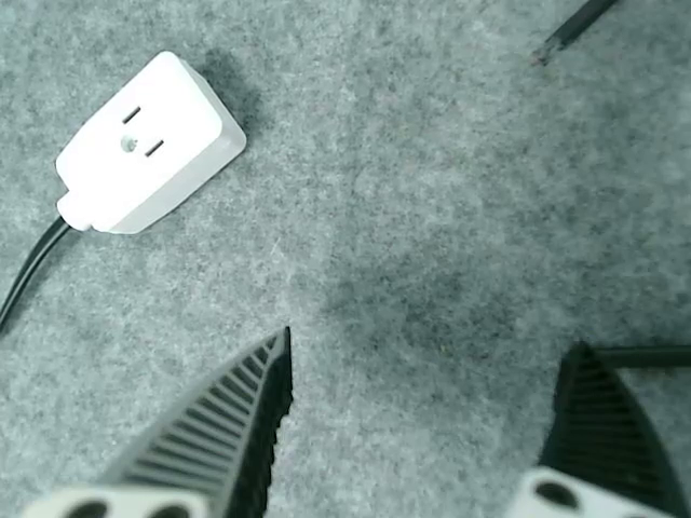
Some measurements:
At its longest, the white single outlet measures roughly 4.8 centimetres.
